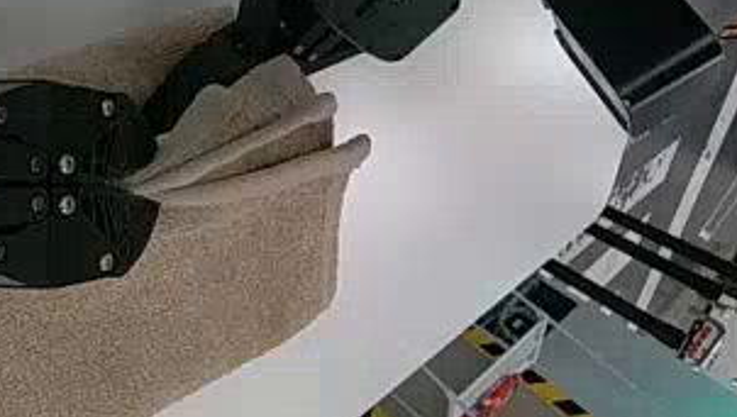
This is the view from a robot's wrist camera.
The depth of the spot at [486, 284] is 64.7 cm.
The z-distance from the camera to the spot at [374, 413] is 222.8 cm.
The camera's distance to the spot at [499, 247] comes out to 62.2 cm.
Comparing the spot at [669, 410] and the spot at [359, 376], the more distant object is the spot at [669, 410].
